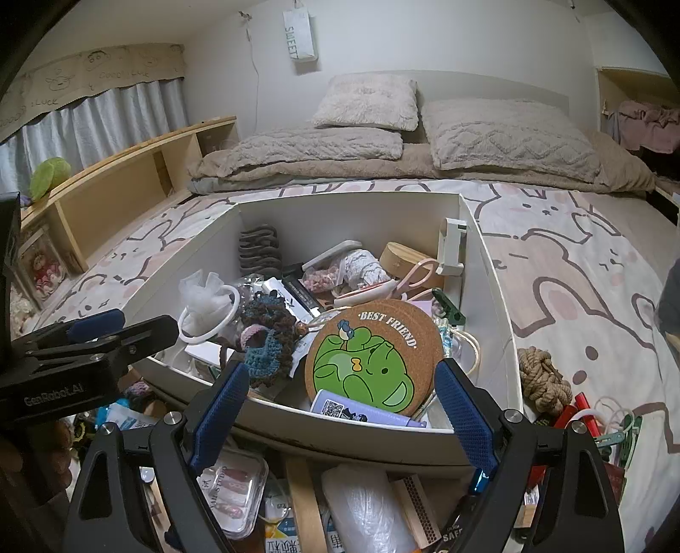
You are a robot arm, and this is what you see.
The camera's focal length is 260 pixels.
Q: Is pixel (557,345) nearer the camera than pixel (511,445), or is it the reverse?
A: pixel (511,445)
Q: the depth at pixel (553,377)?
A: 6.3 in
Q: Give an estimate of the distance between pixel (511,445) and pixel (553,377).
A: 6.8 in
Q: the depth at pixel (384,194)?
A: 11.5 in
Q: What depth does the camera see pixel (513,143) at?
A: 23.7 in
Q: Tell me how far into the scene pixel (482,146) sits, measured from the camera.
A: 24.9 in
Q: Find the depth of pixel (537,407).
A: 6.3 in
